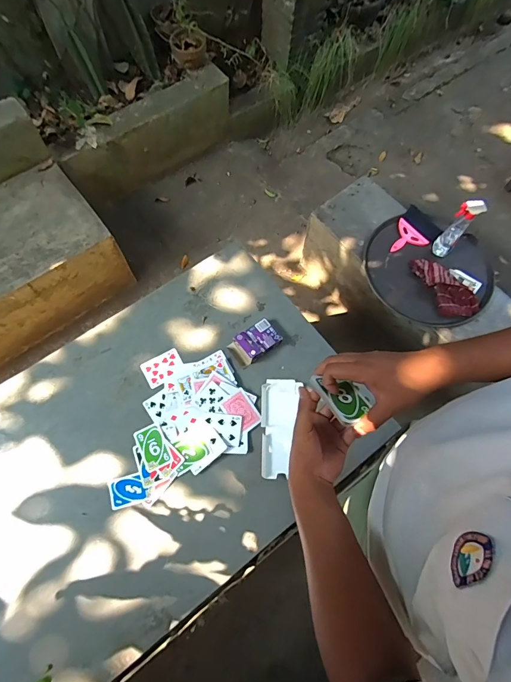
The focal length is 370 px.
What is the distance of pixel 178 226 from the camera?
5.718 feet

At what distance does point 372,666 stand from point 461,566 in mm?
198

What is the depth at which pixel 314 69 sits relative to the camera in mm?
1882

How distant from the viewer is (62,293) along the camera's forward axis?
1365 millimetres

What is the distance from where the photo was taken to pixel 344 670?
0.35 meters

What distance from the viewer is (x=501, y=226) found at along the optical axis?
6.237 ft

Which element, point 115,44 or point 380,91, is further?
point 380,91

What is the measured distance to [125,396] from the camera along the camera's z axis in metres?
0.81

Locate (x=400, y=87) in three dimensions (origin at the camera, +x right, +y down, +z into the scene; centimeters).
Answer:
(89.2, -155.7, 228.6)

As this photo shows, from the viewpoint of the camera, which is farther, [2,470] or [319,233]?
[319,233]

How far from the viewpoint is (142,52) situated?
153.3 cm

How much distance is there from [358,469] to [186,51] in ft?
5.77

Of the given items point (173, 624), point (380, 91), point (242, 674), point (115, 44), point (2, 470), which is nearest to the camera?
point (173, 624)

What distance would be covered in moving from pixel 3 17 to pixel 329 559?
181.9cm

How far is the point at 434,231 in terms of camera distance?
1.39 meters

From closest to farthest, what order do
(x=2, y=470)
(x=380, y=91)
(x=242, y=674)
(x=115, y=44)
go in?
(x=2, y=470)
(x=242, y=674)
(x=115, y=44)
(x=380, y=91)

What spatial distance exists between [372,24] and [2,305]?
2.39 m

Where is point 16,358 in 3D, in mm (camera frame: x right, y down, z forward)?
(-972, 74, 1503)

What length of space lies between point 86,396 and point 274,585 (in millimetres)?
964

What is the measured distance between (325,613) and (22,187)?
1.57 metres

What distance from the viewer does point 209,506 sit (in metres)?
0.74

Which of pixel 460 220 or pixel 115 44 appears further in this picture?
pixel 115 44

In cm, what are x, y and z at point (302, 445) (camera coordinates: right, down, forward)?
(6.2, 13.8, 48.9)
